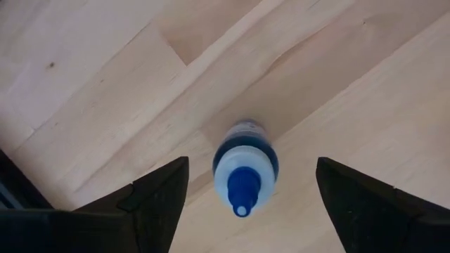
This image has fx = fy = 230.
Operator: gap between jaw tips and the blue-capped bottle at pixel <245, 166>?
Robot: 0.014 m.
